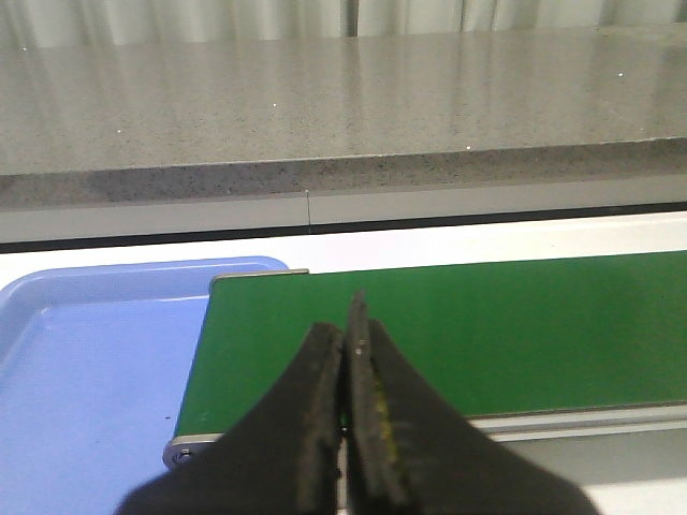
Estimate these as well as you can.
i need the depth for the surface at 451,344
Give it in centimeters. Answer: About 35cm
Give me the range from the camera to the surface at 595,245. Give it in centimeters. Answer: About 57cm
Which is the more distant of the surface at 391,21 and the surface at 67,382? Answer: The surface at 391,21
